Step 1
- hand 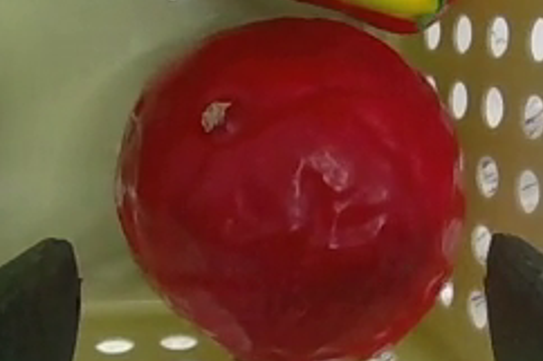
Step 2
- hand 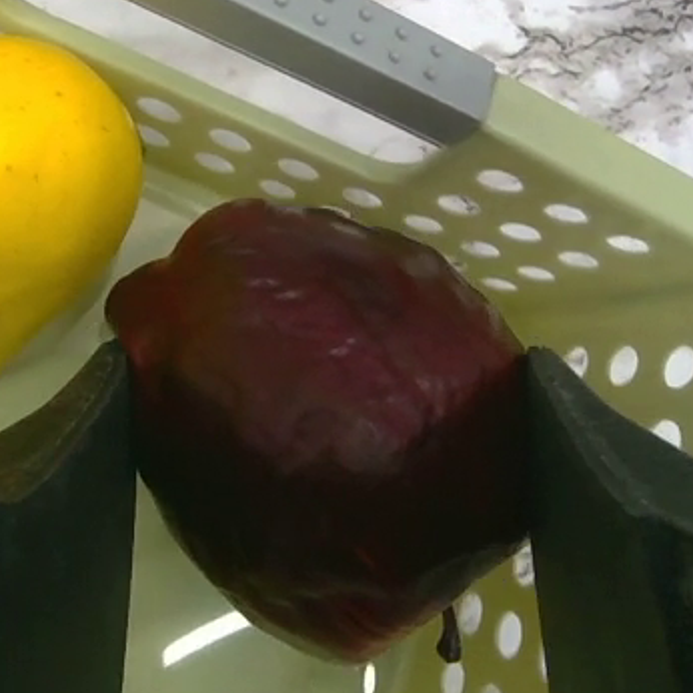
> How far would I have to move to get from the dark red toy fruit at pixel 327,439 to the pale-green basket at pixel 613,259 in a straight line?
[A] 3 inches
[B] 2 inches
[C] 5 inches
A
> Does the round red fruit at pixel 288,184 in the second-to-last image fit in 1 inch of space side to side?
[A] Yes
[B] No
B
